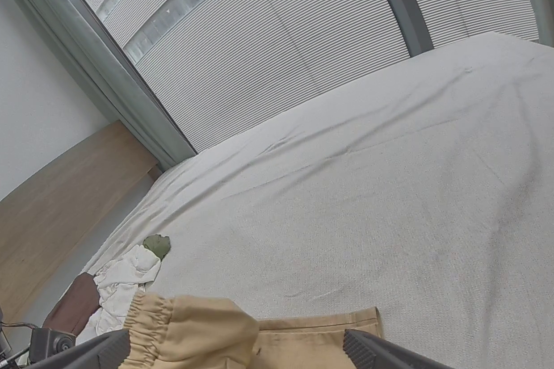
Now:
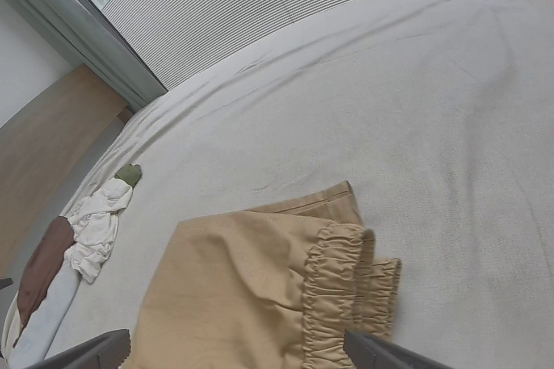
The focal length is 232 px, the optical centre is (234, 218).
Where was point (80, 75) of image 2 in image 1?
[115, 130]
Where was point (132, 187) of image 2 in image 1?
[160, 259]
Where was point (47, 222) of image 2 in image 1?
[71, 275]
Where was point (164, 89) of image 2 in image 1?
[194, 151]
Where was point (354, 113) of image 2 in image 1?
[383, 221]
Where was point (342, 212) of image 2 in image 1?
hidden
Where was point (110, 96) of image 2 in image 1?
[142, 154]
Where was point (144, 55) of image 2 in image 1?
[177, 117]
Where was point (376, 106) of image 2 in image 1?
[405, 215]
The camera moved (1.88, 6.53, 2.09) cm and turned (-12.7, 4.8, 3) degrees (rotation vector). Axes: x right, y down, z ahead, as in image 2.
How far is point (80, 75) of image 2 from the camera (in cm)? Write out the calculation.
Match in image 1: (115, 130)
Lens distortion: too large to triangulate
Depth: about 105.6 cm
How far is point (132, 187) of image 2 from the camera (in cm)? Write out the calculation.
Match in image 1: (160, 259)
Lens distortion: too large to triangulate
Depth: about 53.7 cm
